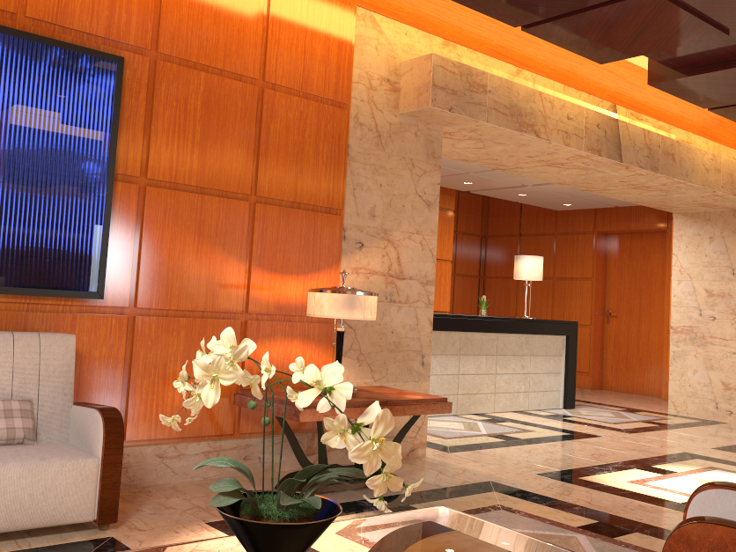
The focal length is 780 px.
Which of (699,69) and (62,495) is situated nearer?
(62,495)

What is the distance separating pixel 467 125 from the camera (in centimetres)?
648

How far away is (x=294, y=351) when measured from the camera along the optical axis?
5.52m

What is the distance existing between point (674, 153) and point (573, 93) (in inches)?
57.4

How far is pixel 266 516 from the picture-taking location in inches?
78.5

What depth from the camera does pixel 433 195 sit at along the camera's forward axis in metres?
6.48

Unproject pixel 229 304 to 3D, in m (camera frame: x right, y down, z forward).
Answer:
(-0.92, 0.19, 5.17)

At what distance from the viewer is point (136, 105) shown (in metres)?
4.72

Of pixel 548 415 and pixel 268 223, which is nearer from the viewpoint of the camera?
pixel 268 223

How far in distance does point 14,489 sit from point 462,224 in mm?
11934

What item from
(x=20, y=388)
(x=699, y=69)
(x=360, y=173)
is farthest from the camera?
(x=699, y=69)

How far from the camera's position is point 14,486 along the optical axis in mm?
3579

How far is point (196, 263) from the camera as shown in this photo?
16.4 ft

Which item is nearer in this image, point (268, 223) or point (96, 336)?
point (96, 336)

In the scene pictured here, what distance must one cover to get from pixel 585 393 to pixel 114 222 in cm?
979

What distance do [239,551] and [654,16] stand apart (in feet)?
15.2

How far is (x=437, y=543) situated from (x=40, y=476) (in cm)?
216

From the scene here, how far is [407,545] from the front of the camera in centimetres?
235

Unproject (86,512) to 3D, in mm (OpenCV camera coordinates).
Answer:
(-1366, 1148, 3814)

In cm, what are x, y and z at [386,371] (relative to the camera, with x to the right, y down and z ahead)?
(15, 74, 616)

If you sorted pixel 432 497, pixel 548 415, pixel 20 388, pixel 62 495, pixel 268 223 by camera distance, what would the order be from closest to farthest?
pixel 62 495 → pixel 20 388 → pixel 432 497 → pixel 268 223 → pixel 548 415

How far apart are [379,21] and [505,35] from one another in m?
1.53

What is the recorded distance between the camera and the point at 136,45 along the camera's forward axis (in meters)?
4.71
